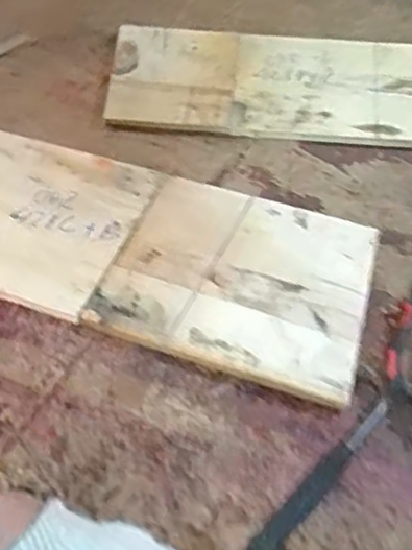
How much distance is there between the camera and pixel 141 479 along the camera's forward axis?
2.128ft

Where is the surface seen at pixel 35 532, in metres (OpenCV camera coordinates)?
(-0.087, 0.132, 0.359)

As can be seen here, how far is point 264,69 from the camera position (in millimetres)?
1063

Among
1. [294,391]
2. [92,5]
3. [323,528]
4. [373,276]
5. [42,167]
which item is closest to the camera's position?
[323,528]

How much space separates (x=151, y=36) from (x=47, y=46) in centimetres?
17.7

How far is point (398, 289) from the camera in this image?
786 millimetres

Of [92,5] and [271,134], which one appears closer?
[271,134]

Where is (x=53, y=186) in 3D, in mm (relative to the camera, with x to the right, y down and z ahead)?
(-195, -114, 884)

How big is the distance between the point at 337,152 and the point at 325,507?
0.484 meters

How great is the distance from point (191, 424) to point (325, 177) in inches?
15.39

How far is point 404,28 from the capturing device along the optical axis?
1120 millimetres

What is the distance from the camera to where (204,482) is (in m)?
0.650

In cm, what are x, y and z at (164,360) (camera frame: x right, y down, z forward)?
(-4.4, 8.9, 73.1)

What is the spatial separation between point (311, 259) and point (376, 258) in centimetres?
7.5

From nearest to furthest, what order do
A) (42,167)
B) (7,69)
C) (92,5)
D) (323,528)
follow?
(323,528) → (42,167) → (7,69) → (92,5)

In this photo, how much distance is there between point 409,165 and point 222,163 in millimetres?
249

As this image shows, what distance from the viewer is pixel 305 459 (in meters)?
0.664

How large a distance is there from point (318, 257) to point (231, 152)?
0.222 metres

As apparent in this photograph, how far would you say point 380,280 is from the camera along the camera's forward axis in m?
0.805

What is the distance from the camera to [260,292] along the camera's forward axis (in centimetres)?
76.9

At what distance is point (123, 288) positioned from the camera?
779mm

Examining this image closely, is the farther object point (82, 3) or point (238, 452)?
point (82, 3)
